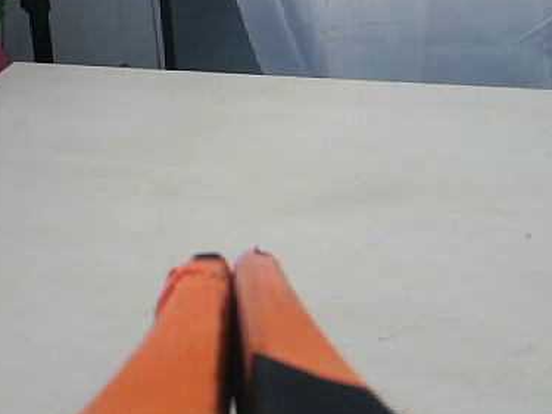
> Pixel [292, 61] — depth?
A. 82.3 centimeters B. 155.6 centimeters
A.
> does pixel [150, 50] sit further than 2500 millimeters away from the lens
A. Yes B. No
B.
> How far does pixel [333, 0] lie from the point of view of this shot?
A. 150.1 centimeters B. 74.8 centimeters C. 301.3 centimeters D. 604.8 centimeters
B.
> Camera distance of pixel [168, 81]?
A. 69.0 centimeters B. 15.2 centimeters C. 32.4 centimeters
A.
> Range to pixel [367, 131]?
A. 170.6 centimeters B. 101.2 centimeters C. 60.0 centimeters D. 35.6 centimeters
C.
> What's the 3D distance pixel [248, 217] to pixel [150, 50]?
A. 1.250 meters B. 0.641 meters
B.
